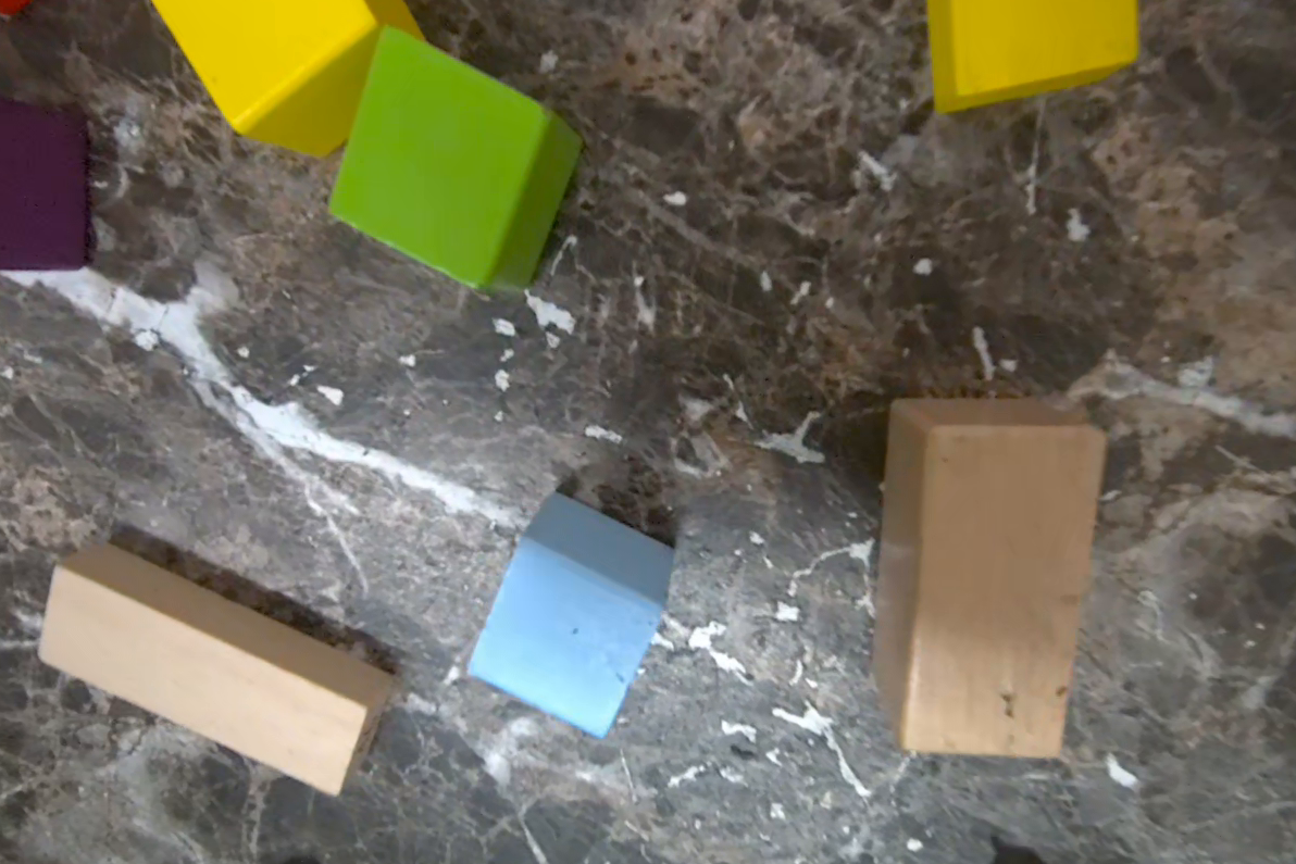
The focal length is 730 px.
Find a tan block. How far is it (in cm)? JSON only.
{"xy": [141, 631], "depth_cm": 16.3}
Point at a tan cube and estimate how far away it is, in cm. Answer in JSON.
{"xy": [989, 464], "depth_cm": 12.5}
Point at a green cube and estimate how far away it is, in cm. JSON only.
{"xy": [460, 157], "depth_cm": 11.9}
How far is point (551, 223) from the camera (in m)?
0.146
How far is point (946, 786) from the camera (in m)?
0.174
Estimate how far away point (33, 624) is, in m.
0.182
